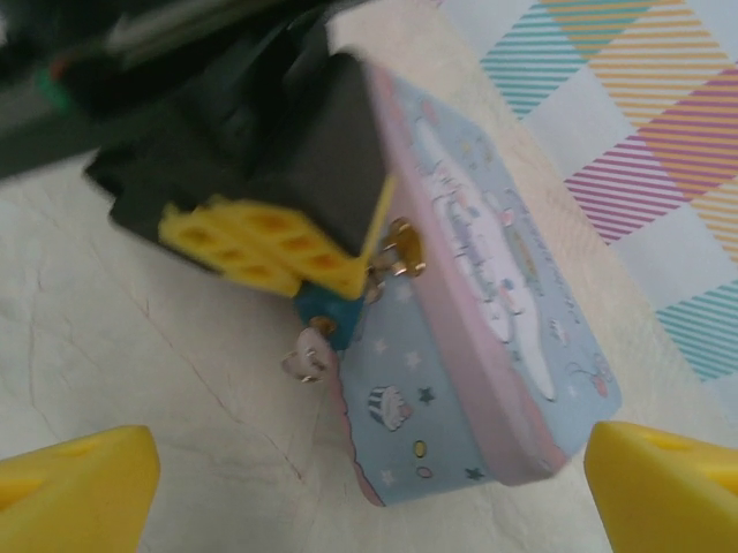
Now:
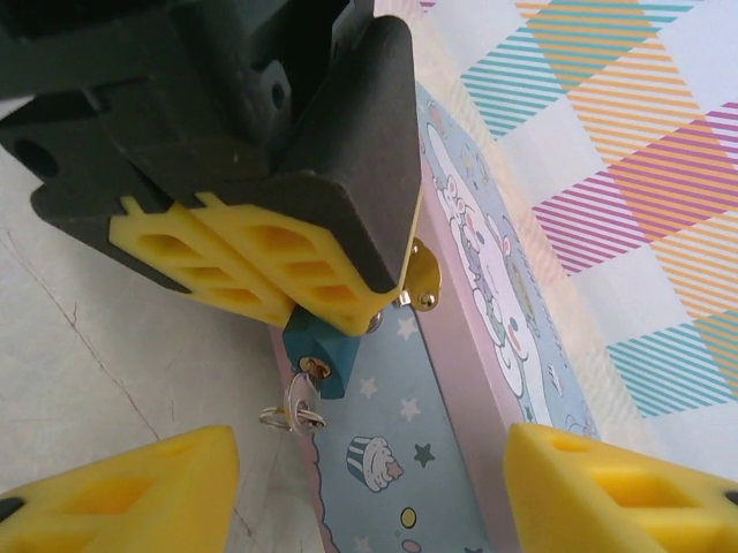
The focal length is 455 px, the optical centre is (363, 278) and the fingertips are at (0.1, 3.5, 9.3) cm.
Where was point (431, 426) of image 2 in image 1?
[430, 372]
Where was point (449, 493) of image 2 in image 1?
[449, 425]
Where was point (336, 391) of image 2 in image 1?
[342, 343]
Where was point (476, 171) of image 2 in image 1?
[477, 153]
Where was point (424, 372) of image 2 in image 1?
[421, 328]
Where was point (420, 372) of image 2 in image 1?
[418, 329]
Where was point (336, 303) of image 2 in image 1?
[329, 270]
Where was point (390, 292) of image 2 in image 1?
[361, 255]
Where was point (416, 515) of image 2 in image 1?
[426, 446]
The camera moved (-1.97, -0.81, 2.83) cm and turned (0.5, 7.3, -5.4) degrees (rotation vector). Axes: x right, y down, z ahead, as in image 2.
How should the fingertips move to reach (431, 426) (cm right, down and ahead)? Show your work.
In image 1: (430, 372)
Lens distortion: small
With the camera's turn undone = (430, 372) rotated by (-0.5, -7.3, 5.4) degrees = (362, 378)
Parallax in x = 362 - 431 = -69 px
Pixels from centre = 362 - 363 = -1 px
Depth = (focal length × move right - pixels from centre × move ahead) / parallax = (455 × (-1.97) - (-1) × 2.83) / (-69) = (-896.35 - (-2.83)) / (-69) = -893.52 / (-69) = 12.9 cm
Right of the camera = (x - centre x) × depth / focal length = (431 - 363) × 12.9 / 455 = 1.9 cm
Down from the camera = (y - centre y) × depth / focal length = (426 - 278) × 12.9 / 455 = 4.2 cm
From the fingertips = (right, down, depth) - fingertips = (1.9, 4.2, 12.9) - (0.1, 3.5, 9.3) = (1.8, 0.7, 3.6) cm
If I closed now, would that point be between the fingertips? no
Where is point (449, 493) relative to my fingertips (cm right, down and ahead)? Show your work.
In image 1: (449, 425)
Lens distortion: small
With the camera's turn undone = (449, 425) rotated by (-0.5, -7.3, 5.4) degrees = (376, 432)
Parallax in x = 376 - 449 = -73 px
Pixels from centre = 376 - 363 = 13 px
Depth = (focal length × move right - pixels from centre × move ahead) / parallax = (455 × (-1.97) - 13 × 2.83) / (-73) = (-896.35 - 36.79) / (-73) = -933.14 / (-73) = 12.8 cm
Right of the camera = (x - centre x) × depth / focal length = (449 - 363) × 12.8 / 455 = 2.4 cm
Down from the camera = (y - centre y) × depth / focal length = (493 - 278) × 12.8 / 455 = 6.0 cm
From the fingertips = (right, down, depth) - fingertips = (2.4, 6.0, 12.8) - (0.1, 3.5, 9.3) = (2.3, 2.5, 3.5) cm
If I closed now, would that point be between the fingertips? no
